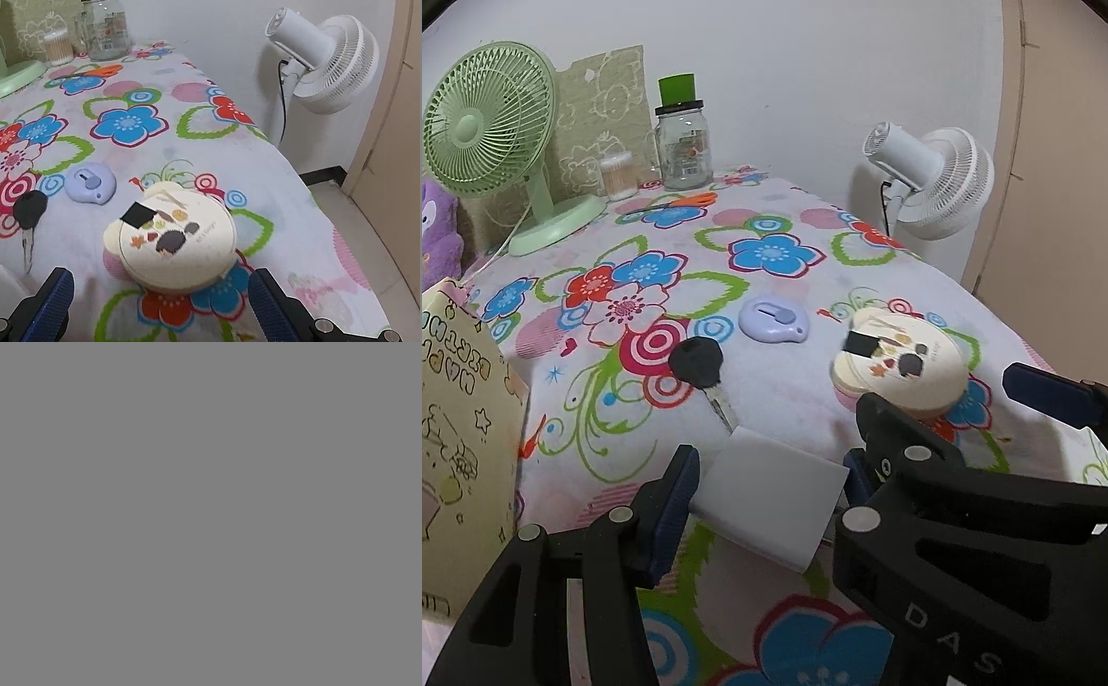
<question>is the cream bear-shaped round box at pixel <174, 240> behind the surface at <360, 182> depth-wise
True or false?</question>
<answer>false</answer>
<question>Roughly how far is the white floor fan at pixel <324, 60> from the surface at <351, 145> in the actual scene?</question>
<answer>70.3 cm</answer>
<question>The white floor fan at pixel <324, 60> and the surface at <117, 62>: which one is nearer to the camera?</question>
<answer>the surface at <117, 62></answer>
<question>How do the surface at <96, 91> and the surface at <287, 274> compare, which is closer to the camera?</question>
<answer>the surface at <287, 274></answer>
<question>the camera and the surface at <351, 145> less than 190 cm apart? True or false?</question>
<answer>true</answer>
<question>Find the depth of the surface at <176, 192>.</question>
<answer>17.8 cm</answer>
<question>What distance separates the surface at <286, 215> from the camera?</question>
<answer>18.0 cm</answer>
